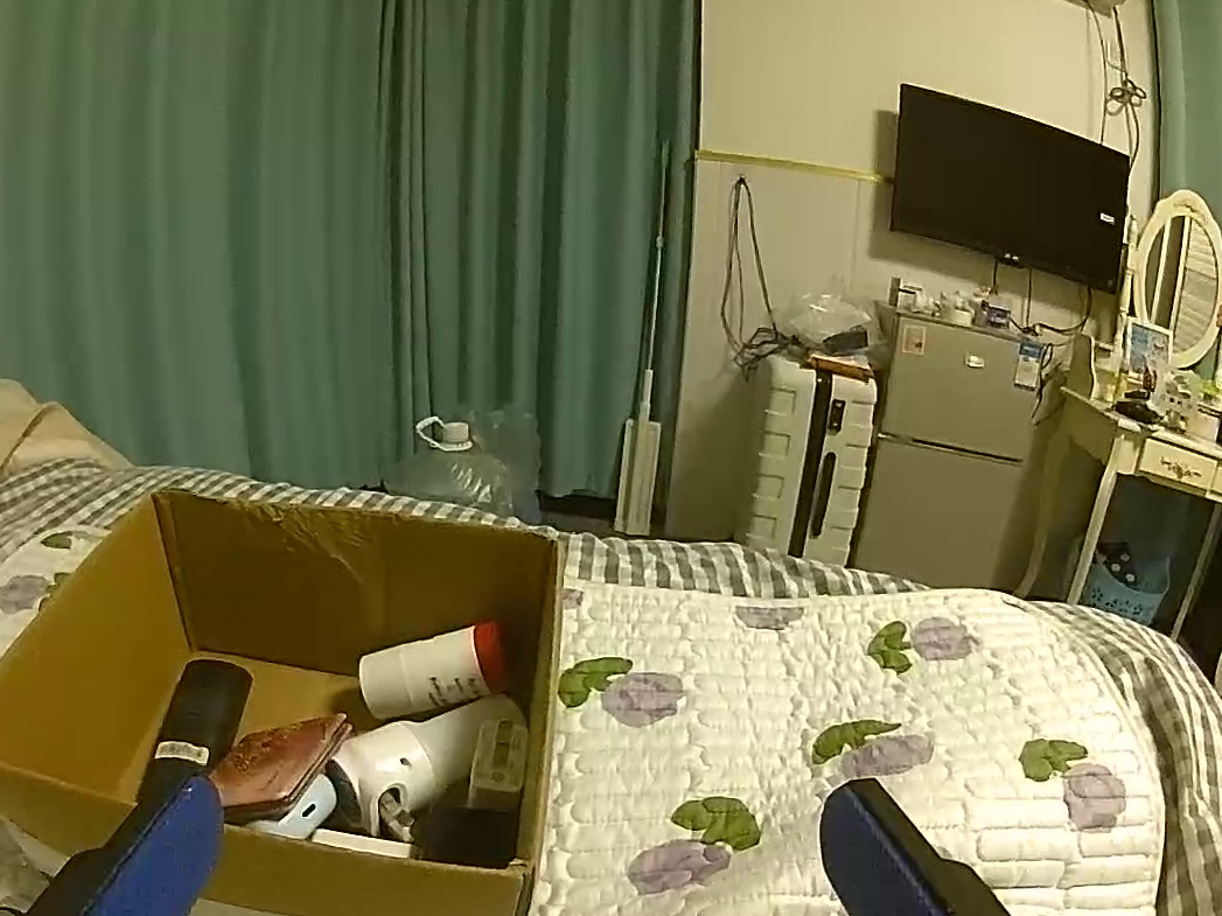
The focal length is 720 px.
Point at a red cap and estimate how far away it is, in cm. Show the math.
Position in the image: (489, 658)
Endpoints: (485, 621), (495, 691)
Size in pixels = √((495 − 485)² + (691 − 621)²) = 71 px
Actual size ≈ 3.5 cm
Depth = focal length × actual size ÷ size in pixels = 720 × 3.5 ÷ 71 = 35.5 cm
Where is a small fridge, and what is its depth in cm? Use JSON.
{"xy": [952, 450], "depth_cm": 150.3}
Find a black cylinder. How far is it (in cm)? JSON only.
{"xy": [202, 707], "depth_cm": 34.6}
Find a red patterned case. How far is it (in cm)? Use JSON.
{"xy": [278, 754], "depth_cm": 30.6}
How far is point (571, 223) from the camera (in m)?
1.96
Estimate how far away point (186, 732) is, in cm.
33.1
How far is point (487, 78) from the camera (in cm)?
184.0
